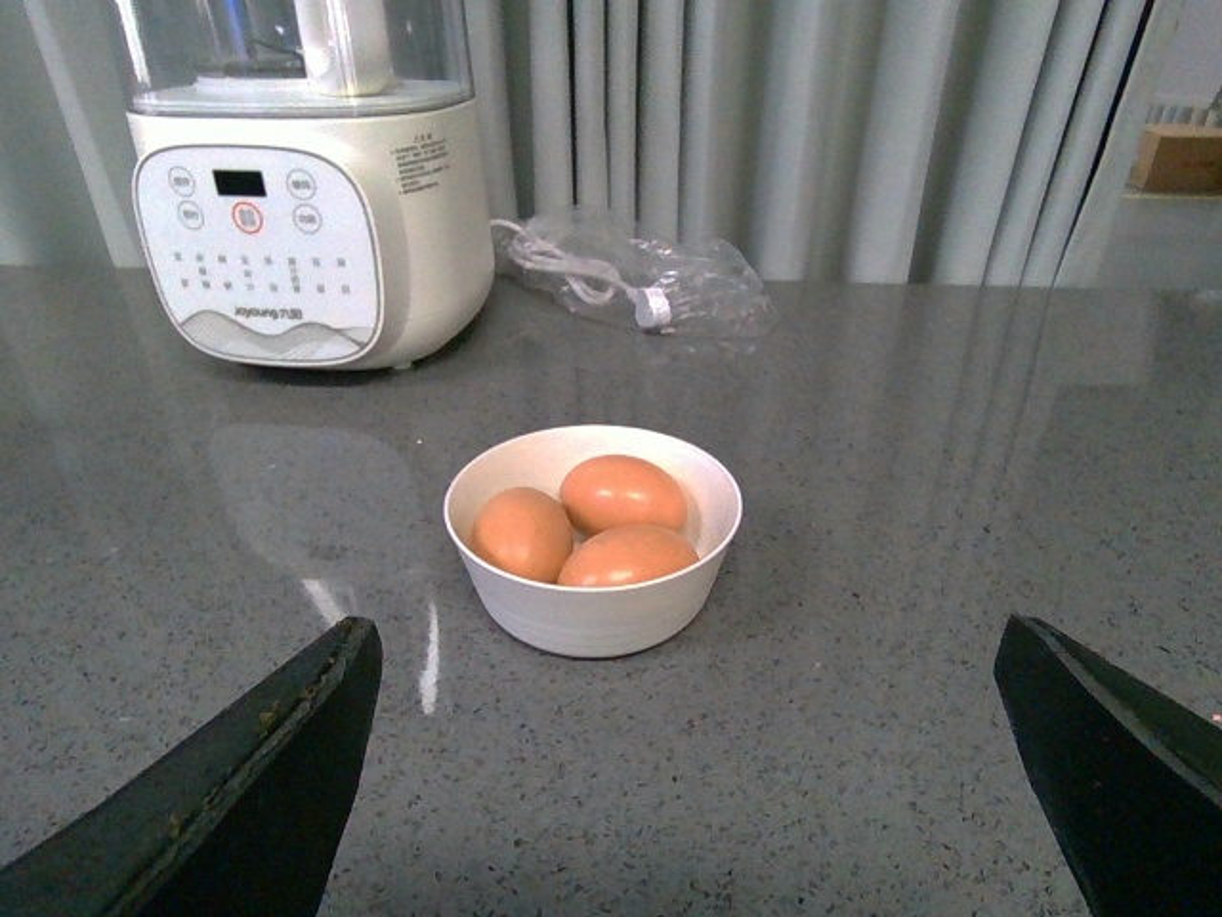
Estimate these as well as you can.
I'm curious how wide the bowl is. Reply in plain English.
Something like 10.8 centimeters.
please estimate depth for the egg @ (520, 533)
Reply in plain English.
I'd say 30.0 centimeters.
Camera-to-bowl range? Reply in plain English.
27.6 centimeters or so.
